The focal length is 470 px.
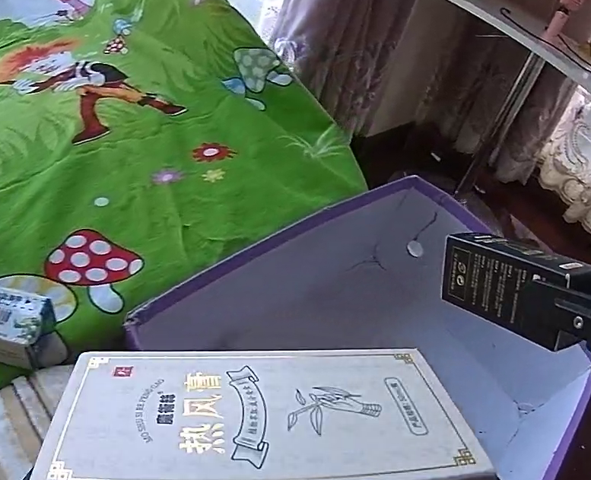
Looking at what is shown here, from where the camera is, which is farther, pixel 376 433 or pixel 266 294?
pixel 266 294

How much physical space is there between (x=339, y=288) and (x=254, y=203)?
146 millimetres

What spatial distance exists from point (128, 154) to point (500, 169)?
62.69 inches

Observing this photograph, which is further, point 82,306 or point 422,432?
point 82,306

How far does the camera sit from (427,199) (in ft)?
1.41

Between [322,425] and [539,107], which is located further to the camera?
[539,107]

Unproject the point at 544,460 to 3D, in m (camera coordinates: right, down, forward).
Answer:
(0.189, 0.152, 0.283)

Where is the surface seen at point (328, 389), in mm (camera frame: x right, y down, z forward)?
(8, 35, 106)

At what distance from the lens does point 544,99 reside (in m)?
1.42

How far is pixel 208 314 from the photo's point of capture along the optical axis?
1.030ft

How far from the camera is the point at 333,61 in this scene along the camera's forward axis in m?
1.10

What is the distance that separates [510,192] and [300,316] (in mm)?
1576

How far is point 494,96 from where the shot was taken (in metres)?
1.50

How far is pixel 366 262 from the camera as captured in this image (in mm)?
490

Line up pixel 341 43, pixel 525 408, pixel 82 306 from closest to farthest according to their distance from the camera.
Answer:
pixel 82 306
pixel 525 408
pixel 341 43

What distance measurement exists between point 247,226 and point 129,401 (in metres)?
0.24

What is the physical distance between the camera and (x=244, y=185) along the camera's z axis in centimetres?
36.4

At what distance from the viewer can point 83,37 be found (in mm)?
523

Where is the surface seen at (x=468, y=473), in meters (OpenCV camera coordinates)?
(0.037, 0.046, 0.082)

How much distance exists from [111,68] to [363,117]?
41.75 inches

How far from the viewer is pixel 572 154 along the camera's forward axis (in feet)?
4.90

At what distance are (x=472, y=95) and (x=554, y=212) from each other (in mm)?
529

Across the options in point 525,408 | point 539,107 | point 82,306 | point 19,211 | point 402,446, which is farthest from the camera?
point 539,107
